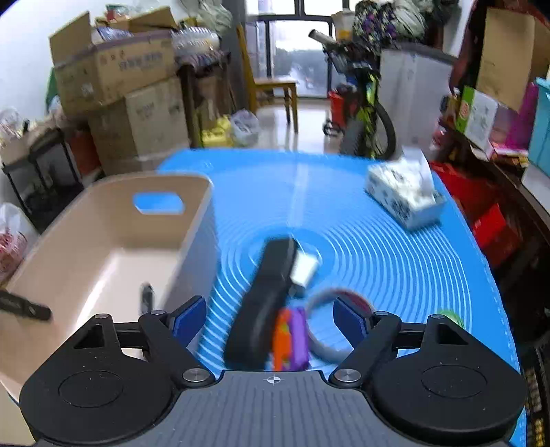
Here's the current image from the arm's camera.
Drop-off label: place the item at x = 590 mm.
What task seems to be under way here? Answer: It looks like small items on a table are being picked up, perhaps to go in the open box.
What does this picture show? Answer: A black gripper reaches over a blue table holding an open cardboard box, a roll of tape and other small items, in a cluttered room with boxes and a bicycle behind.
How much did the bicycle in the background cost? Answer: The photo can't tell us what the bicycle cost.
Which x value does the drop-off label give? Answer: 590 mm
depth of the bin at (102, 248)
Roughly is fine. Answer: 13 in
